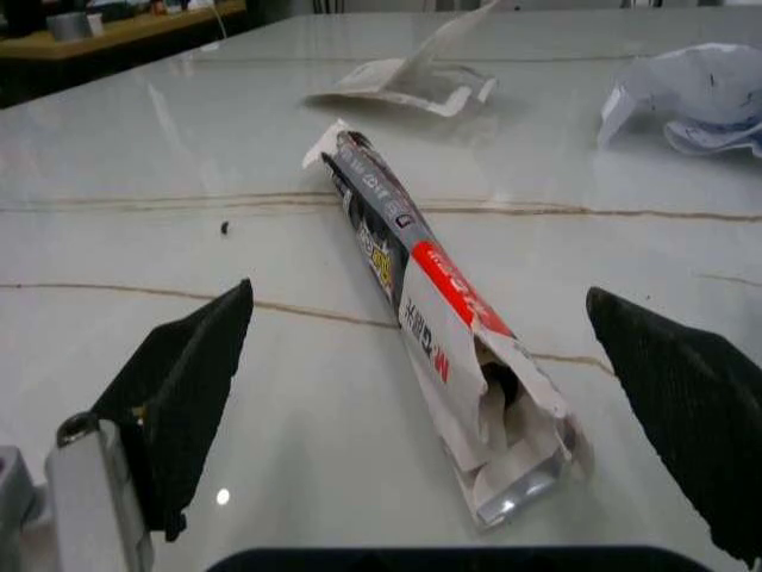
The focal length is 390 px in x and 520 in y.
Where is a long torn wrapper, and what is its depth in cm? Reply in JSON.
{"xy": [430, 298], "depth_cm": 11.5}
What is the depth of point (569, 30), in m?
0.499
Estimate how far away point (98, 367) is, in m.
0.147
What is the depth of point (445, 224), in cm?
19.4
